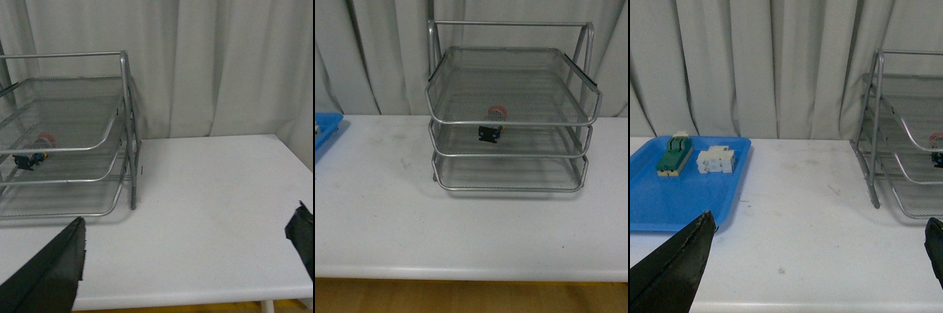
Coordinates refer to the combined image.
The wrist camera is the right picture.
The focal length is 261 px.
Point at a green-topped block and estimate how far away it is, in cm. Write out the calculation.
Location: (673, 155)
Edge pixels: (665, 151), (686, 161)
Apparent size = sqrt((686 - 665)^2 + (161 - 151)^2) = 23 px
Actual size ≈ 5.5 cm
Depth = focal length * actual size / apparent size = 261 * 5.5 / 23 = 62.4 cm
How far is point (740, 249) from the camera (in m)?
0.408
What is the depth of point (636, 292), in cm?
6.2
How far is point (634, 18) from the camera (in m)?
0.559
